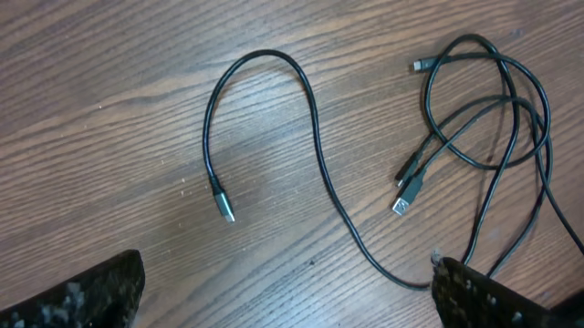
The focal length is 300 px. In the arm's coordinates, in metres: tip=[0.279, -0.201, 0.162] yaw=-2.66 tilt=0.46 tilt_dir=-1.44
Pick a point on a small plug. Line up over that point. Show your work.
Small plug: pixel (411, 189)
Spot straight below the gripper: (259, 197)
Gap right in the picture ≈ 0.142 m
Gap up in the picture ≈ 0.006 m
Picture right, in the arm's axes = (cos(yaw), sin(yaw)) = (cos(-2.66), sin(-2.66)) = (-0.886, -0.463)
Picture up, in the arm's axes = (-sin(yaw), cos(yaw)) = (0.463, -0.886)
Move = gap right × picture right + gap up × picture up = 0.142 × (-0.886, -0.463) + 0.006 × (0.463, -0.886) = (-0.123, -0.071) m
Target = tip + move = (0.279, -0.201) + (-0.123, -0.071) = (0.156, -0.272) m
Length of the move = √((-0.123)² + (-0.071)²) = 0.142 m
Lined up already (within 0.02 m)? 0.142 ≥ 0.02, so no
